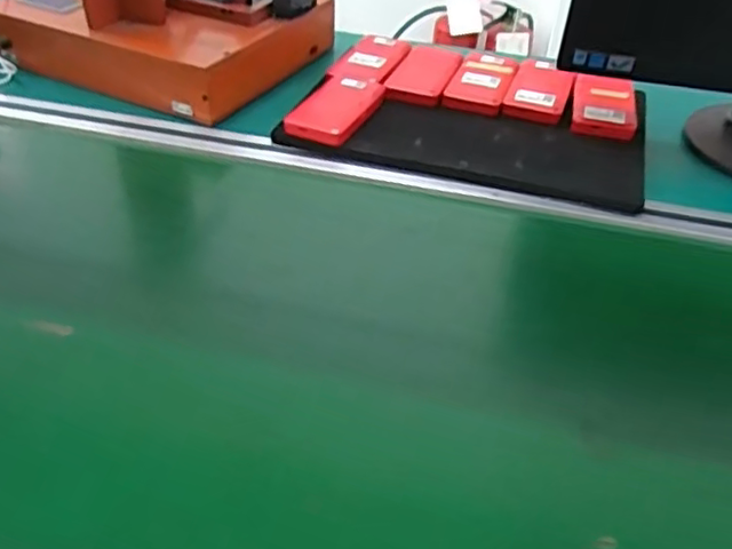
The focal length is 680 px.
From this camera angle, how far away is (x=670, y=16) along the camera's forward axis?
0.670m

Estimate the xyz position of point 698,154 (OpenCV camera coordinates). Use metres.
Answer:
(0.357, -0.128, 0.735)

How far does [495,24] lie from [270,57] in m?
1.452

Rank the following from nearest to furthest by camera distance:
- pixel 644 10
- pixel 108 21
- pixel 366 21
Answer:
pixel 644 10
pixel 108 21
pixel 366 21

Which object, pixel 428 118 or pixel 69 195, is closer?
pixel 428 118

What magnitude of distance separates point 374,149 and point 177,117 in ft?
0.730

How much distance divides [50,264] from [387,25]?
4.823 ft

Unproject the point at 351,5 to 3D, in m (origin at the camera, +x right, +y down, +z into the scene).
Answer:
(-0.042, -0.785, 1.995)

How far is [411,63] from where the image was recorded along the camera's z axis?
79.4cm

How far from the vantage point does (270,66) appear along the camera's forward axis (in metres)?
0.776

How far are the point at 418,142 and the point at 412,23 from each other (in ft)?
5.160

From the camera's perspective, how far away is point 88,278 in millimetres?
914

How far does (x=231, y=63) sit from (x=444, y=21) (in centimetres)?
155.7

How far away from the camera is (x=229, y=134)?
2.363 ft

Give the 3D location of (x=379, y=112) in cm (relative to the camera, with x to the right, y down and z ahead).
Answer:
(1.4, -16.8, 71.1)

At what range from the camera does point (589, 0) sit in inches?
25.60

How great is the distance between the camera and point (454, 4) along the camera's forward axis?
2.105 meters

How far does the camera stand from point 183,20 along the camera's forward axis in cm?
79.7

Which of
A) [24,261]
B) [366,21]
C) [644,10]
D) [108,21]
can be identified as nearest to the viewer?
[644,10]

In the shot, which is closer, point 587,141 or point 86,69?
point 587,141

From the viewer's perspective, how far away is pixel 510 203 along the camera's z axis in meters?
0.628

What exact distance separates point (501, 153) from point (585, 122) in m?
0.107

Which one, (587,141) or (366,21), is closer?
(587,141)
